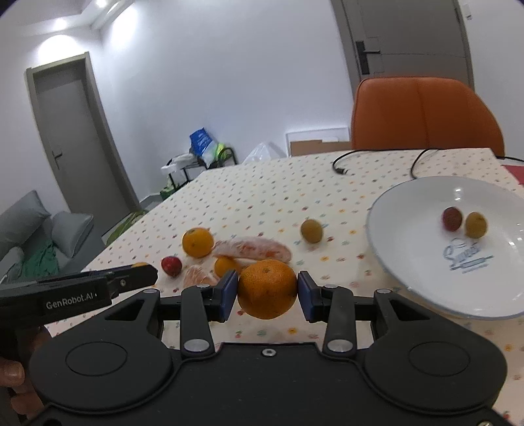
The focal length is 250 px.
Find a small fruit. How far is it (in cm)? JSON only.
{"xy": [197, 242], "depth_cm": 27.9}
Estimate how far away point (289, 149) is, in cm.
175.1
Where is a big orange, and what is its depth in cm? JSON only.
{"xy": [266, 293], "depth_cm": 11.5}
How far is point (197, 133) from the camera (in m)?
1.830
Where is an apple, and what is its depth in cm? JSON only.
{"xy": [172, 265], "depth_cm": 26.4}
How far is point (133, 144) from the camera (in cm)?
236.2
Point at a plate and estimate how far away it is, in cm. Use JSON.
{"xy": [468, 277], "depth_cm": 15.7}
